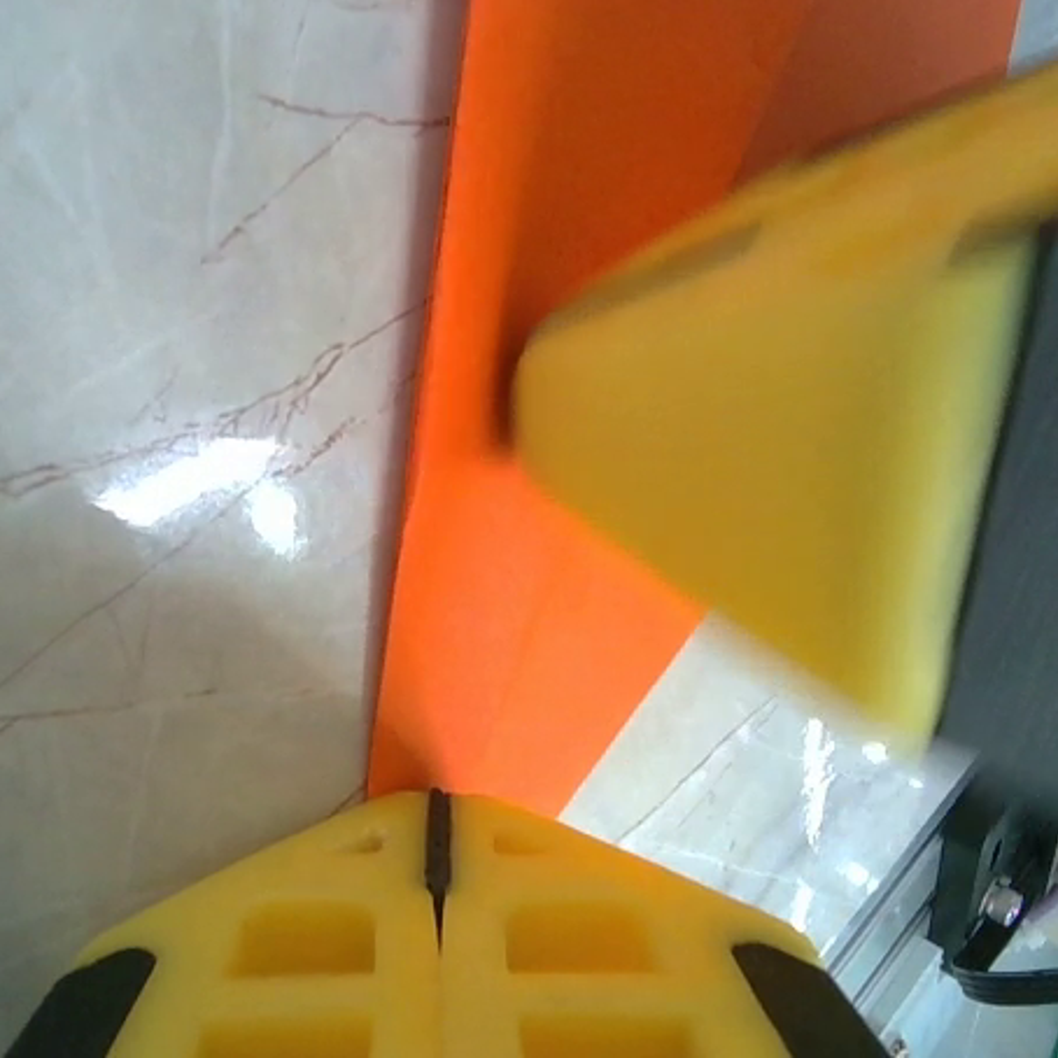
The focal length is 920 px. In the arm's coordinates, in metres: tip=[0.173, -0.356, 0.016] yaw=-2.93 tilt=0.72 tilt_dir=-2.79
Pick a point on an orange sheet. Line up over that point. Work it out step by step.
Orange sheet: at (637, 68)
Going straight down, the gripper lands at: (420, 834)
Gap right in the image ≈ 0.024 m
Gap up in the image ≈ 0.074 m
Image right, in the arm's axes = (cos(yaw), sin(yaw)) = (cos(-2.93), sin(-2.93)) = (-0.978, -0.210)
Image up, in the arm's axes = (-sin(yaw), cos(yaw)) = (0.210, -0.978)
Move = gap right × image right + gap up × image up = 0.024 × (-0.978, -0.210) + 0.074 × (0.210, -0.978) = (-0.008, -0.077) m
Target = tip + move = (0.173, -0.356) + (-0.008, -0.077) = (0.165, -0.433) m
Distance to move = √((-0.008)² + (-0.077)²) = 0.077 m
Lined up already (within 0.02 m)? 0.077 ≥ 0.02, so no
